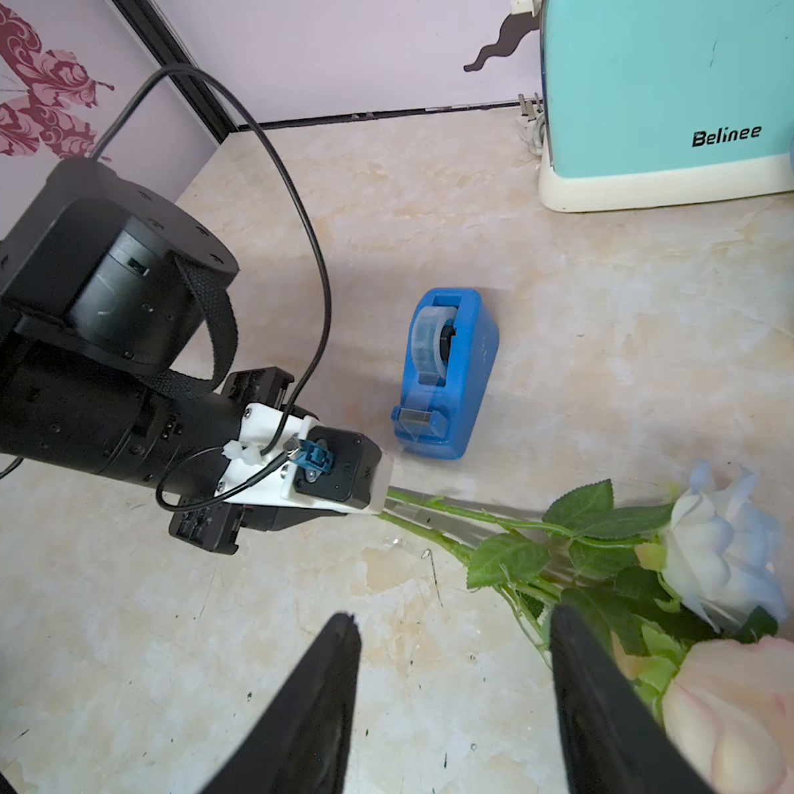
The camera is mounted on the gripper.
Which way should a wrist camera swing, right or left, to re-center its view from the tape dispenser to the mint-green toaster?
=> right
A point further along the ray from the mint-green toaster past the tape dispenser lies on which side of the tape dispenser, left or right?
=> left
